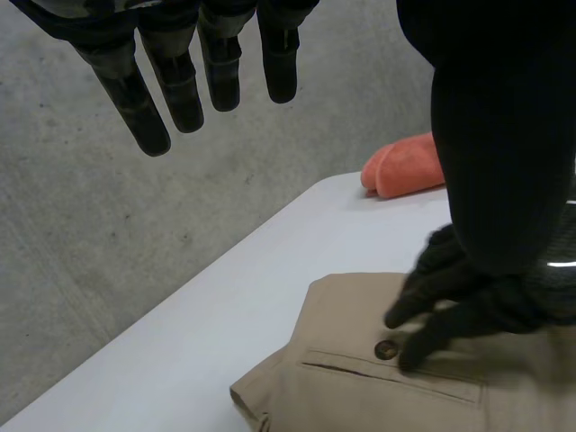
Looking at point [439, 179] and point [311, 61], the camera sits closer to point [439, 179].
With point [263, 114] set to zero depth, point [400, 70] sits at 0.484 metres.
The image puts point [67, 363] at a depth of 0.552 metres.
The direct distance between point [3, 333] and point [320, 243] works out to 0.486 metres.
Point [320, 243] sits 0.592 metres from the camera.
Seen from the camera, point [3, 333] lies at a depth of 0.500 metres.
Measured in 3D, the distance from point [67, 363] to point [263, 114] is 0.640 metres.
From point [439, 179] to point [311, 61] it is 0.592 metres.
